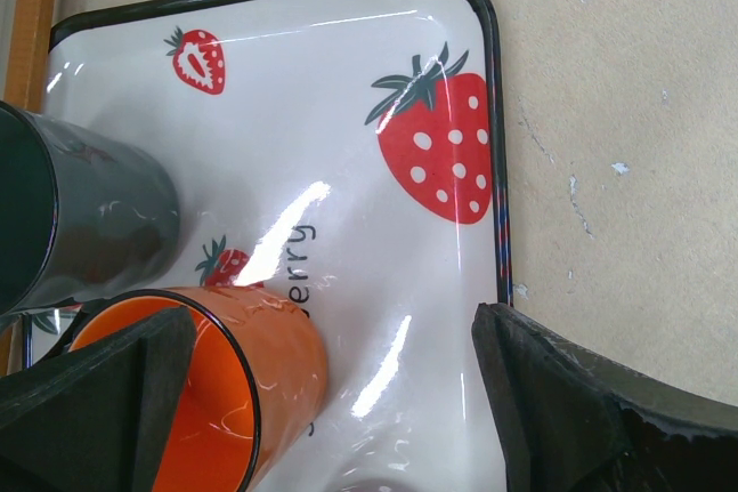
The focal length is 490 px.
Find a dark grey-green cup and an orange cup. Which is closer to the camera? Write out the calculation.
Dark grey-green cup: at (32, 206), depth: about 26.0 cm
Orange cup: at (224, 454), depth: about 21.3 cm
Depths: 21.3 < 26.0
Closer: orange cup
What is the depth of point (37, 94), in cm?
27.2
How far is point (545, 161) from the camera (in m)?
0.229
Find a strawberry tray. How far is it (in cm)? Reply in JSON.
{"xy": [305, 87], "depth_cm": 25.4}
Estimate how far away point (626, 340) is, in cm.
21.8
